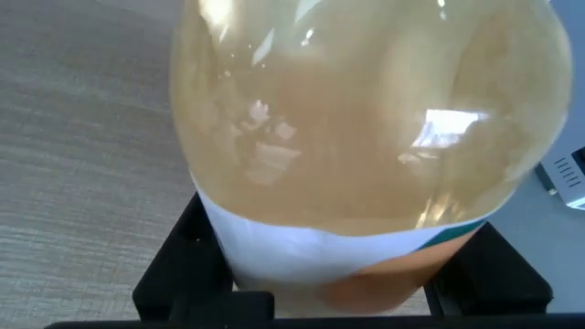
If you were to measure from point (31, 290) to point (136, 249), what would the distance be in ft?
0.15

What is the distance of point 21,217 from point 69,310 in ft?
0.19

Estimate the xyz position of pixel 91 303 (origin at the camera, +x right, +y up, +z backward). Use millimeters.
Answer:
(-98, -69, -144)

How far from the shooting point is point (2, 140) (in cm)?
16.9

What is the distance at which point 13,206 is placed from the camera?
155 millimetres

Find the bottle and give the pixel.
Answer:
(366, 137)

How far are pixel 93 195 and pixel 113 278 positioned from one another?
0.05 meters

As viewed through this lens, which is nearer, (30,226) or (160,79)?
(30,226)

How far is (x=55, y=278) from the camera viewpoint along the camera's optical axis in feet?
0.48

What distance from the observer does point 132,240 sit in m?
0.17

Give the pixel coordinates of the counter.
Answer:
[82,137]

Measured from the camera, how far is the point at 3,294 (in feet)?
0.45

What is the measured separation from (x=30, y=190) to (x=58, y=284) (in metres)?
0.06

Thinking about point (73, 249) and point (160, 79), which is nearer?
point (73, 249)

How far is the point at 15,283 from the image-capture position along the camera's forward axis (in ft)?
0.46

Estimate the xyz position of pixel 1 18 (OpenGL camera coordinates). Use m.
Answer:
(-0.201, 0.100, -0.204)

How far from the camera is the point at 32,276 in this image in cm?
14.3

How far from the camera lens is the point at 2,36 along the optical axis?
198 mm
